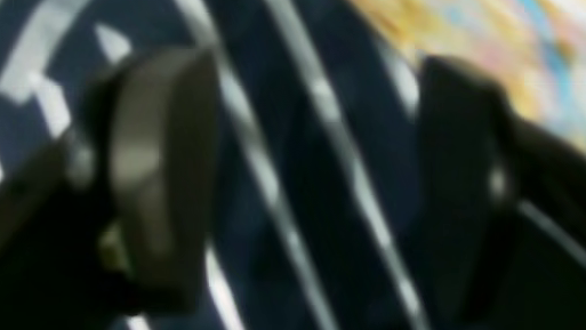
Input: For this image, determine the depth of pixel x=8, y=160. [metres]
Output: 0.195 metres
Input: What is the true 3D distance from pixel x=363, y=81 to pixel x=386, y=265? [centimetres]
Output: 5.9 centimetres
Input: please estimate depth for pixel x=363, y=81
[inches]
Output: 7.9 inches
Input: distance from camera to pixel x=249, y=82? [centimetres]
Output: 19.9 centimetres
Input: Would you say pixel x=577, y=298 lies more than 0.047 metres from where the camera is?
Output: Yes
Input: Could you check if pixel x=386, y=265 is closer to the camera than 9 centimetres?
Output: No
